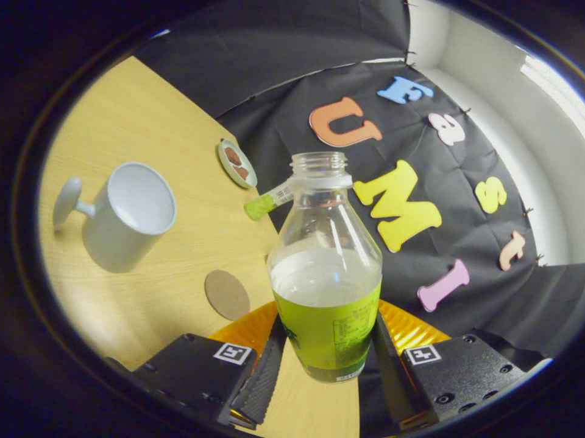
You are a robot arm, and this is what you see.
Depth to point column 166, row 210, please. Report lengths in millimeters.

About 277 millimeters.

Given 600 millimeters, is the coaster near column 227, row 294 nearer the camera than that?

Yes

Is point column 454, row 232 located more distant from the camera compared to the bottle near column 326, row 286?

Yes

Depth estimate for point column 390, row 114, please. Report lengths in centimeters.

74 centimeters from the camera.

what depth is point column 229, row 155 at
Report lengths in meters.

I'd say 0.66 meters.

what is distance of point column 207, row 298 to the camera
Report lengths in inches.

Looks like 10 inches.

